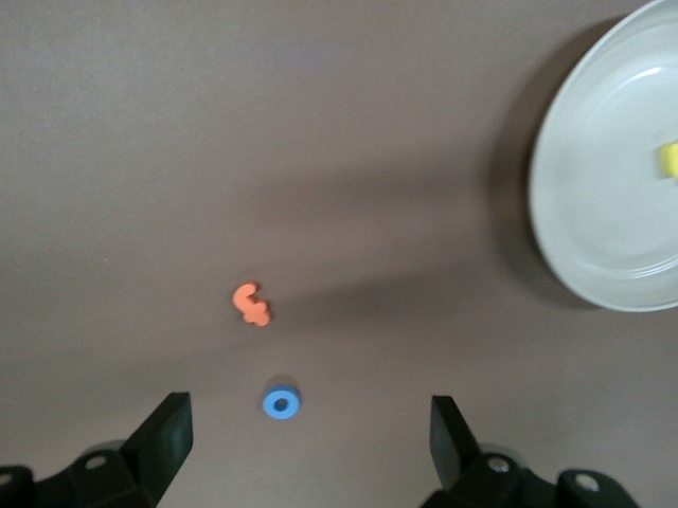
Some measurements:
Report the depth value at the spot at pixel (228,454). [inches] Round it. 12 inches
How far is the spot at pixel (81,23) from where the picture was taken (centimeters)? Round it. 22 centimeters
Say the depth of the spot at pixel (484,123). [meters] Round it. 0.26 meters
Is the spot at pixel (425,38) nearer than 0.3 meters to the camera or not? Yes
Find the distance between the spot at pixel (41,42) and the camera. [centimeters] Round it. 22 centimeters
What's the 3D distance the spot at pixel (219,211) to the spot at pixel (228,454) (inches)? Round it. 7 inches
